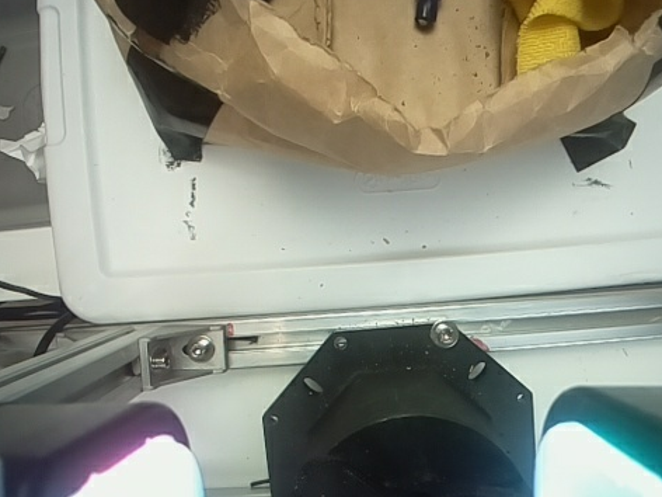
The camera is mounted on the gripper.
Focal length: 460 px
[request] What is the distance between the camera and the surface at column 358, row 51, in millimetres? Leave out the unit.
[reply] 278
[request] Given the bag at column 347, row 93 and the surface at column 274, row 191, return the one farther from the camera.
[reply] surface at column 274, row 191
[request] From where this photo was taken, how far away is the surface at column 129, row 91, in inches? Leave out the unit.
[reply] 11.4
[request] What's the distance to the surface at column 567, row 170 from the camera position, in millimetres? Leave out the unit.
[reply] 273
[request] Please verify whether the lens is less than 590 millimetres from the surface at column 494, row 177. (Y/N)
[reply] Y
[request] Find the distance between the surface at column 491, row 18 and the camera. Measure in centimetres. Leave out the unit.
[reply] 27.3
